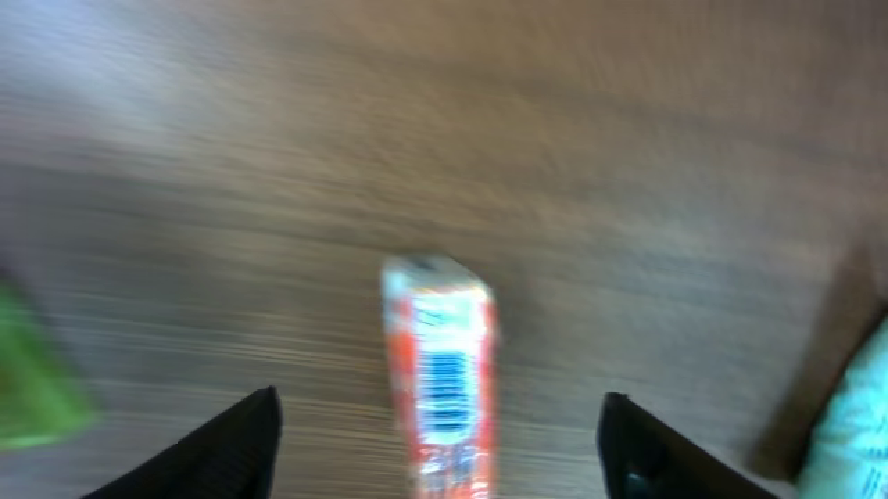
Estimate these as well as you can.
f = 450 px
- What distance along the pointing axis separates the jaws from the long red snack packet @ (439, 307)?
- 32mm along the approach axis.
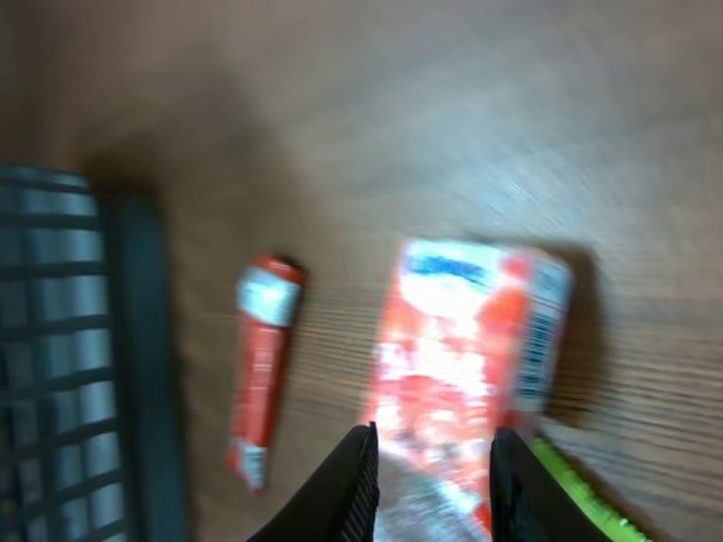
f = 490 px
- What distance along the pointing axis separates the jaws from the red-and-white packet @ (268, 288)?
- 150mm along the approach axis.
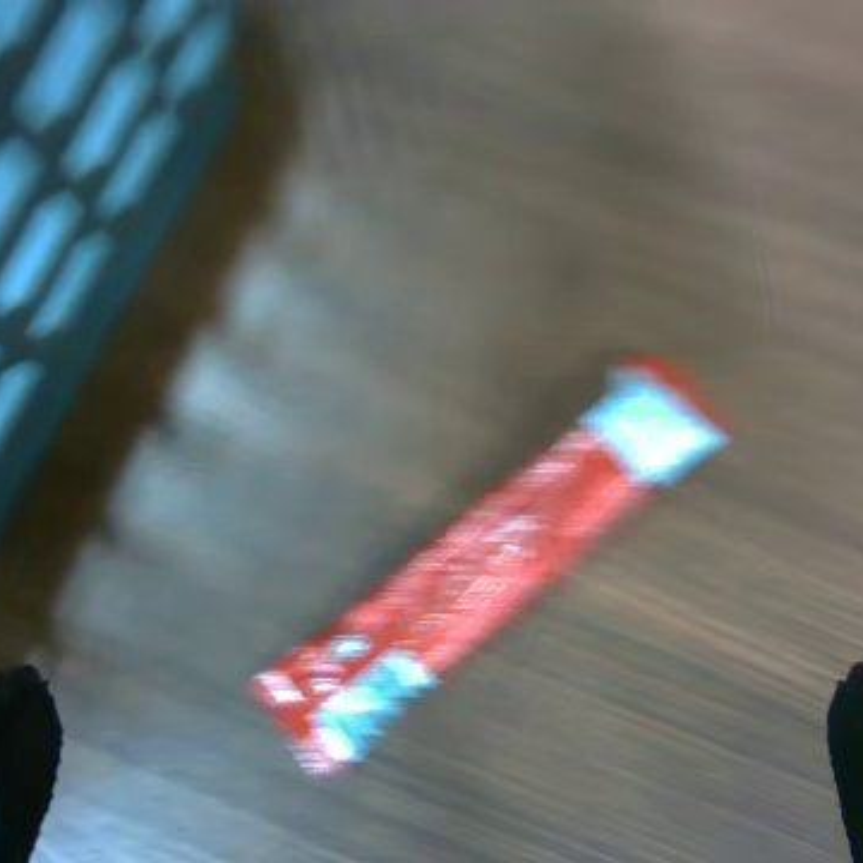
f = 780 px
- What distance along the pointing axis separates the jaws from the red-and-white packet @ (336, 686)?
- 95mm along the approach axis.
